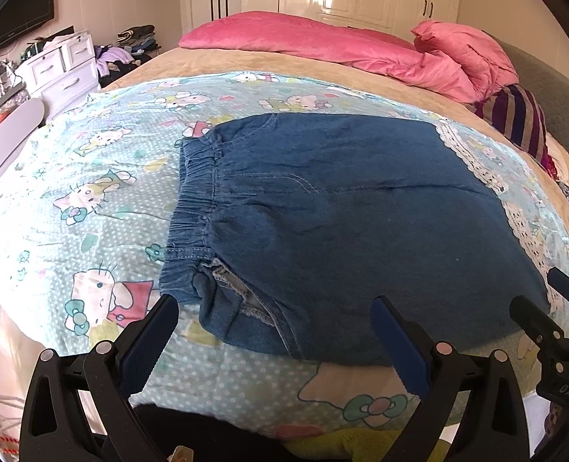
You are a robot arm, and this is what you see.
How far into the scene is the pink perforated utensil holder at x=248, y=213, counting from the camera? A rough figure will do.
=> Not in this picture
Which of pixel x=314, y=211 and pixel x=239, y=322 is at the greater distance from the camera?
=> Pixel x=314, y=211
